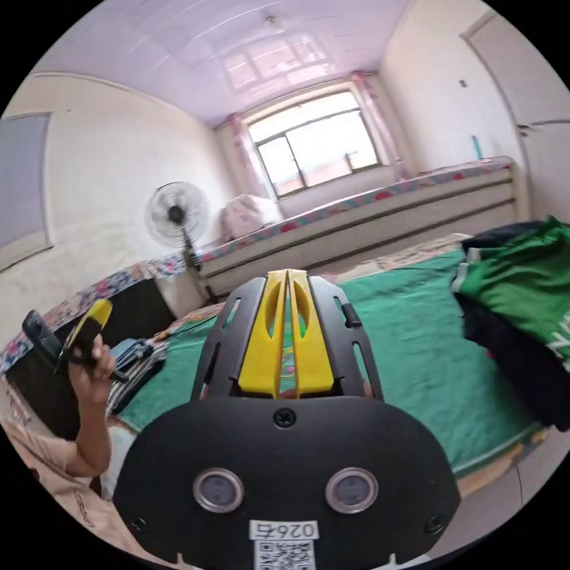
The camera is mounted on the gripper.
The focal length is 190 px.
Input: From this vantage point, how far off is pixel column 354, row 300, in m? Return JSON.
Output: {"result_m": 0.826}
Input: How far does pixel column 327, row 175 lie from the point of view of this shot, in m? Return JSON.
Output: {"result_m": 3.924}
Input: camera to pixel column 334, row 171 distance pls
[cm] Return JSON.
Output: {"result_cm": 383.6}
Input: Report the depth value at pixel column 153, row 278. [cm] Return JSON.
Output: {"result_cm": 160.4}
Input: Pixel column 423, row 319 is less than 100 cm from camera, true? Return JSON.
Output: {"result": true}
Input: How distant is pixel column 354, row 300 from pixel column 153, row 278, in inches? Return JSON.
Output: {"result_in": 71.1}
